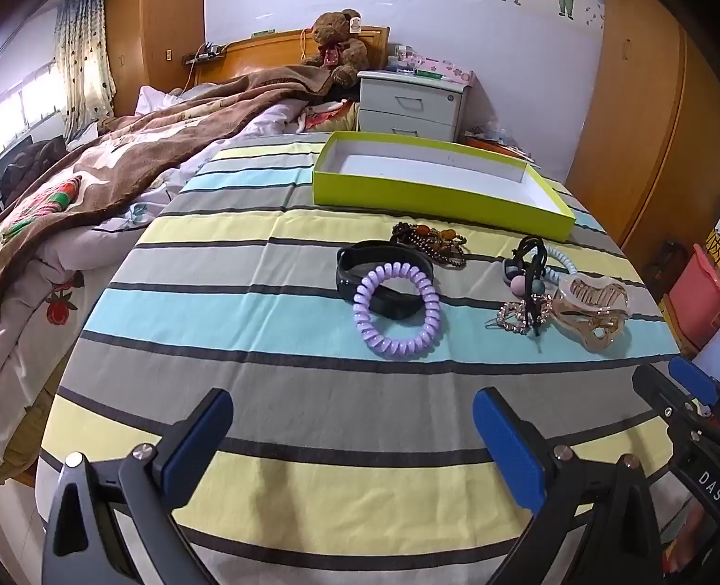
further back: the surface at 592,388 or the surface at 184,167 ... surface at 184,167
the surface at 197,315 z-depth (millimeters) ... 168
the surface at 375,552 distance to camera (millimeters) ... 85
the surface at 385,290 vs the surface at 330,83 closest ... surface at 385,290
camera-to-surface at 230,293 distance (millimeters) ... 182
